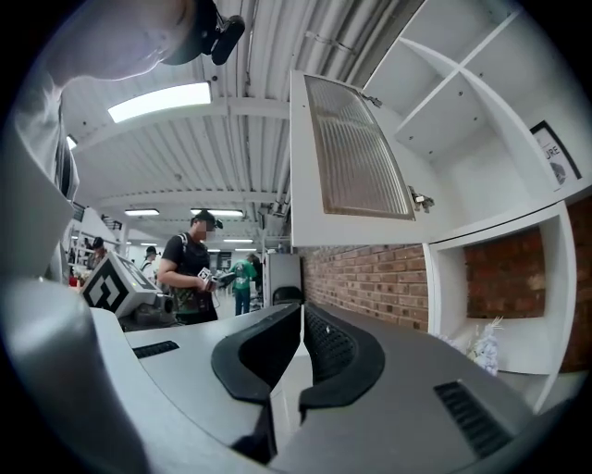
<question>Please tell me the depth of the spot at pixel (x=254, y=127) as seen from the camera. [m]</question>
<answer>1.45 m.</answer>
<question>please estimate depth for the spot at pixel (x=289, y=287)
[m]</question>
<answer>2.02 m.</answer>
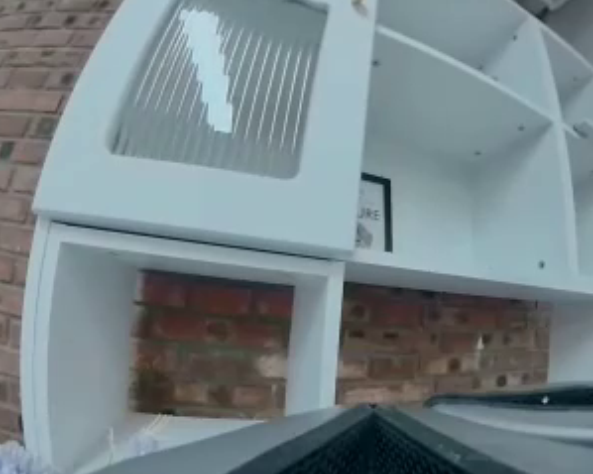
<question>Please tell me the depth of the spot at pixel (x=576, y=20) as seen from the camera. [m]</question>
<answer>0.82 m.</answer>
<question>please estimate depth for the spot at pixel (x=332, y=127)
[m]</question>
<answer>0.29 m.</answer>
